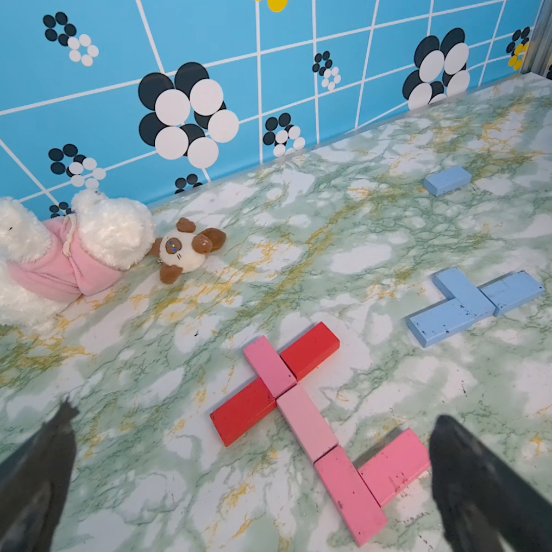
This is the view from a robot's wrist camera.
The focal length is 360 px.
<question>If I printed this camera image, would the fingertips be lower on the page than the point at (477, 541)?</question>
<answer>No.</answer>
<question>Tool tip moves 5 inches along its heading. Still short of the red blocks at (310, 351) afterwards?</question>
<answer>Yes.</answer>
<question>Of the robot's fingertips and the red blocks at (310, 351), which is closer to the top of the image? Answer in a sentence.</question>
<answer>The red blocks at (310, 351) is nearer the top of the image than the robot's fingertips.</answer>
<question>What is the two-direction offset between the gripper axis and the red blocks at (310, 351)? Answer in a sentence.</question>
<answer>To line the gripper up with the red blocks at (310, 351) in its own frame, it should move 7.2 centimeters to the right and 20.3 centimeters down.</answer>
